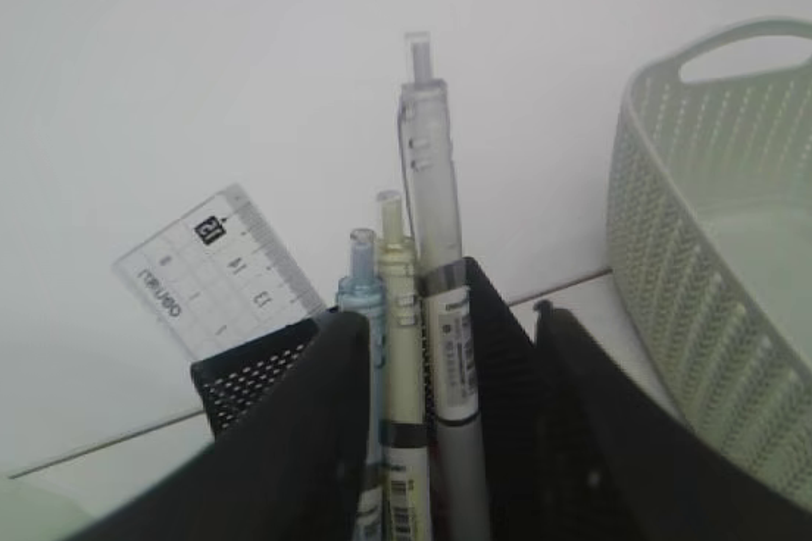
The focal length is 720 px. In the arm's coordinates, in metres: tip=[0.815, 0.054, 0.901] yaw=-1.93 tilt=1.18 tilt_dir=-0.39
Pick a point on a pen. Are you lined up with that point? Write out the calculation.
Pen: pixel (430, 188)
Going straight down, the gripper lands at: (433, 477)
Offset right in the picture ≈ -0.004 m
Offset up in the picture ≈ 0.049 m
Picture right, in the arm's axes = (cos(yaw), sin(yaw)) = (cos(-1.93), sin(-1.93)) = (-0.352, -0.936)
Picture up, in the arm's axes = (-sin(yaw), cos(yaw)) = (0.936, -0.352)
Move = offset right × picture right + offset up × picture up = -0.004 × (-0.352, -0.936) + 0.049 × (0.936, -0.352) = (0.047, -0.014) m
New position = tip + move = (0.815, 0.054) + (0.047, -0.014) = (0.862, 0.040) m
Distance to move = √(0.047² + (-0.014)²) = 0.049 m
Lined up (within 0.02 m)? 0.049 ≥ 0.02, so no
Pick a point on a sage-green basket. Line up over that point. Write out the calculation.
Sage-green basket: pixel (759, 188)
Going straight down, the gripper lands at: (433, 477)
Offset right in the picture ≈ 0.160 m
Offset up in the picture ≈ 0.183 m
Picture right, in the arm's axes = (cos(yaw), sin(yaw)) = (cos(-1.93), sin(-1.93)) = (-0.352, -0.936)
Picture up, in the arm's axes = (-sin(yaw), cos(yaw)) = (0.936, -0.352)
Move = offset right × picture right + offset up × picture up = 0.160 × (-0.352, -0.936) + 0.183 × (0.936, -0.352) = (0.115, -0.214) m
New position = tip + move = (0.815, 0.054) + (0.115, -0.214) = (0.930, -0.160) m
Distance to move = √(0.115² + (-0.214)²) = 0.243 m
Already lined up (within 0.02 m)? 0.243 ≥ 0.02, so no
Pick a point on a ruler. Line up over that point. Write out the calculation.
Ruler: pixel (218, 277)
Going straight down, the gripper lands at: (433, 477)
Offset right in the picture ≈ -0.047 m
Offset up in the picture ≈ 0.029 m
Picture right, in the arm's axes = (cos(yaw), sin(yaw)) = (cos(-1.93), sin(-1.93)) = (-0.352, -0.936)
Picture up, in the arm's axes = (-sin(yaw), cos(yaw)) = (0.936, -0.352)
Move = offset right × picture right + offset up × picture up = -0.047 × (-0.352, -0.936) + 0.029 × (0.936, -0.352) = (0.044, 0.034) m
New position = tip + move = (0.815, 0.054) + (0.044, 0.034) = (0.859, 0.088) m
Distance to move = √(0.044² + 0.034²) = 0.056 m
Already lined up (within 0.02 m)? 0.056 ≥ 0.02, so no
